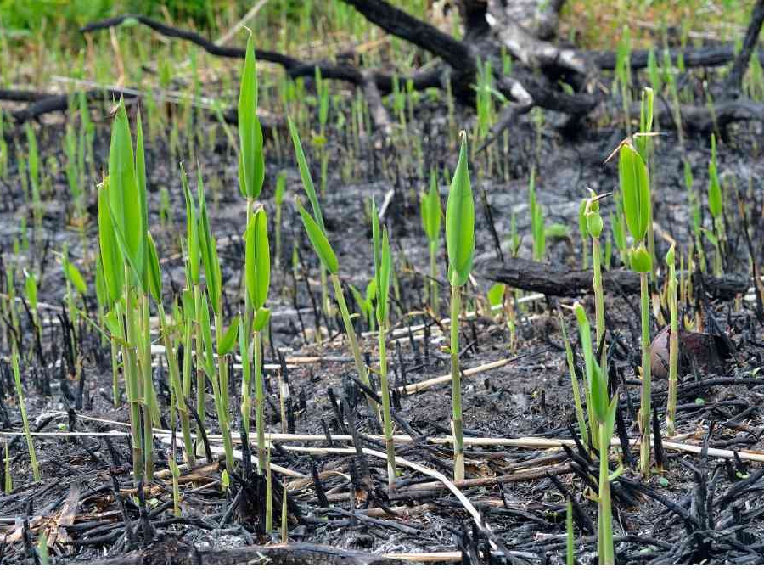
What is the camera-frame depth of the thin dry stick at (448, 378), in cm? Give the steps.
Opposite edges: (397, 392), (519, 358)
True size across the view: about 11.4 cm
Size in pixels = sqrt((519 - 397)^2 + (392 - 358)^2) = 127 px
Focal length: about 2610 px
Distance from the camera = focal length * true size / size in pixels = 2610 * 11.4 / 127 = 234.3 cm
